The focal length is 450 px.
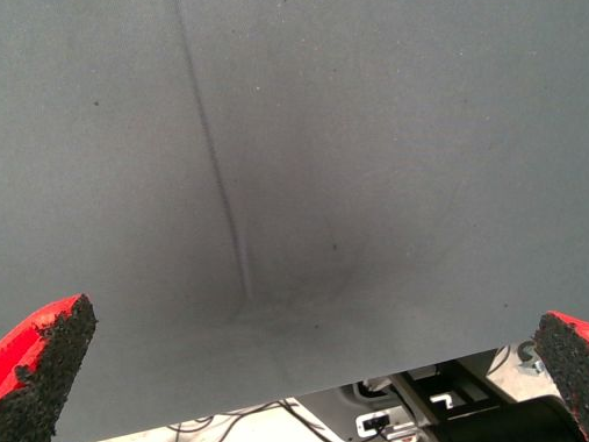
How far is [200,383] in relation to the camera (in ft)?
0.79

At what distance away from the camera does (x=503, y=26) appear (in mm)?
204

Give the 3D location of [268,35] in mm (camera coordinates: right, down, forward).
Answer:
(-11, -79, 190)

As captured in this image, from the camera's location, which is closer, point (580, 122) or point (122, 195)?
point (122, 195)

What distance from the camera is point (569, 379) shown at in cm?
8.8

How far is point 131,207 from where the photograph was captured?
20.5 cm

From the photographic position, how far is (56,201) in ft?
0.65

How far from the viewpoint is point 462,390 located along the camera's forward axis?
73.3cm

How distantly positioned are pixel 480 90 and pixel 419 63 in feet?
0.11

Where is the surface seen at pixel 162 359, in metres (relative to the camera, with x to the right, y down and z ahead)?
(-0.069, 0.072, 0.232)

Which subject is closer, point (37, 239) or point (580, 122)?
point (37, 239)

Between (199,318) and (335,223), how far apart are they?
83mm

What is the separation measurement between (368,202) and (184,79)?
103mm

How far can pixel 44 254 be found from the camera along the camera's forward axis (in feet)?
0.68

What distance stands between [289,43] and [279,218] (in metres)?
0.08

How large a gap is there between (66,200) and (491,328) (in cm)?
23.1

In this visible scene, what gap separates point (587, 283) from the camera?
0.839 feet

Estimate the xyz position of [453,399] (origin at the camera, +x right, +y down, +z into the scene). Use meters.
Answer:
(0.263, 0.296, 0.762)

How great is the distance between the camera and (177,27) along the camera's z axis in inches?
7.23

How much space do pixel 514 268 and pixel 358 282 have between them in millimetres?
86

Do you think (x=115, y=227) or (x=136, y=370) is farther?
(x=136, y=370)
